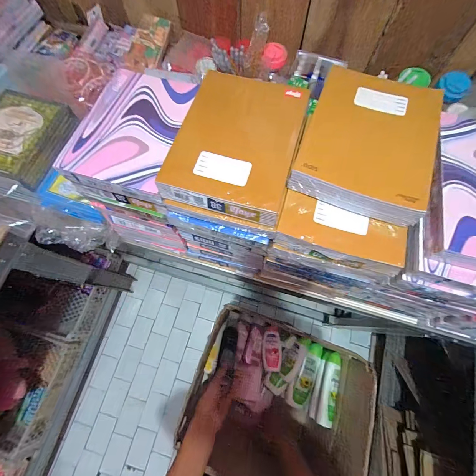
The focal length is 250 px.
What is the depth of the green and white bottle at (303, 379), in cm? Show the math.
Edge pixels: (318, 343), (291, 407)
Real size ≈ 18.7 cm
Size in the image = √((318 − 291)² + (407 − 343)²) = 69 px
Depth = focal length × real size ÷ size in the image = 250 × 18.7 ÷ 69 = 67.8 cm
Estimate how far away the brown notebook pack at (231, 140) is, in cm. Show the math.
Edge pixels: (251, 78), (214, 217)
Real size ≈ 20.5 cm
Size in the image = √((251 − 214)² + (217 − 78)²) = 144 px
Depth = focal length × real size ÷ size in the image = 250 × 20.5 ÷ 144 = 35.6 cm
